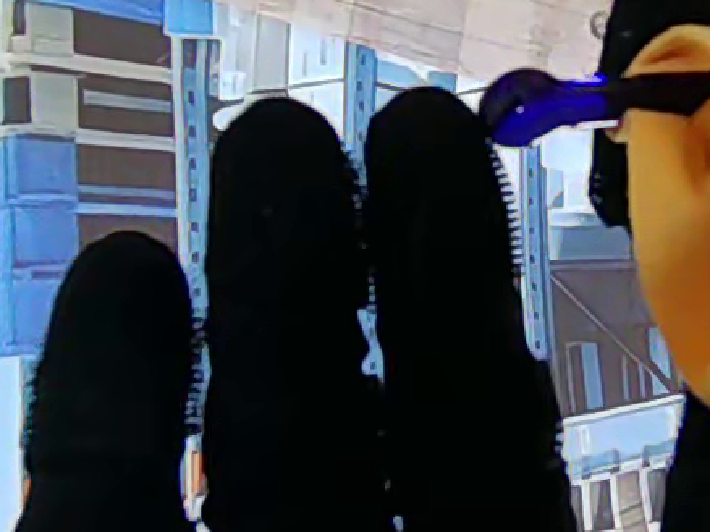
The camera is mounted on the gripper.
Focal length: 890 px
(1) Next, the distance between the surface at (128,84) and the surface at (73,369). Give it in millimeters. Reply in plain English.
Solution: The distance from the surface at (128,84) to the surface at (73,369) is 315 millimeters.
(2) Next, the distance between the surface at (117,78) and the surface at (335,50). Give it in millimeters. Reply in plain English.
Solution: The distance from the surface at (117,78) to the surface at (335,50) is 119 millimeters.
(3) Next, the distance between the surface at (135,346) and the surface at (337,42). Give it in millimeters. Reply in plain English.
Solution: The distance from the surface at (135,346) to the surface at (337,42) is 370 millimeters.
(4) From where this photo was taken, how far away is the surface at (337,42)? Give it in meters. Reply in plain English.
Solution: The camera is separated from the surface at (337,42) by 0.462 meters.
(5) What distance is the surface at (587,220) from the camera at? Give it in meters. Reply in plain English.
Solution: Measured from the camera, the surface at (587,220) is 0.612 meters away.
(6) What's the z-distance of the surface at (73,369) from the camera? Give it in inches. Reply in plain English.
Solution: The distance from the camera to the surface at (73,369) is 4.5 inches.
